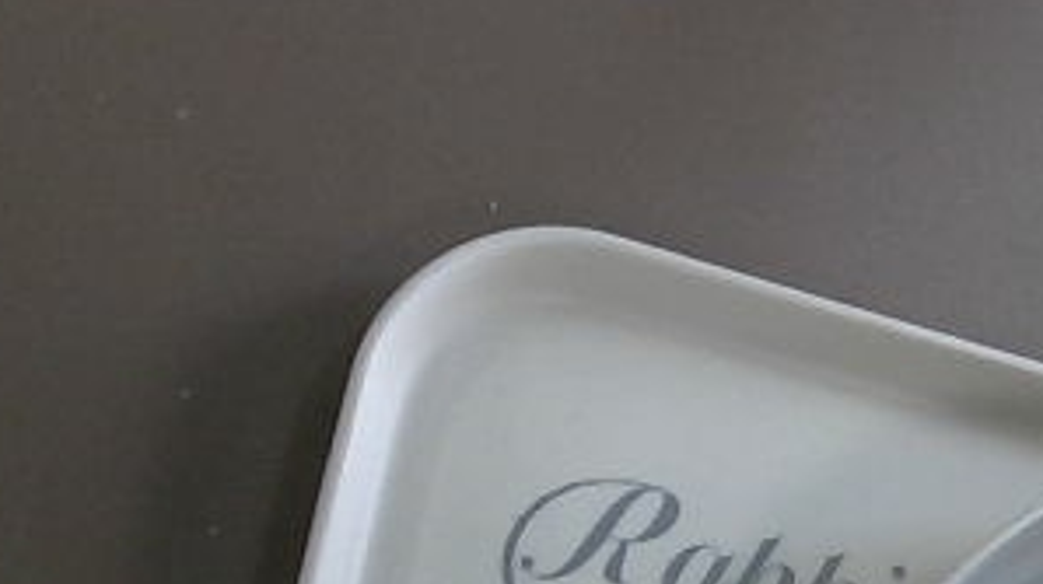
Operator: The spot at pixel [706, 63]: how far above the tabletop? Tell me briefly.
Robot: Measured up from the tabletop, the spot at pixel [706, 63] is at 0.000 metres.
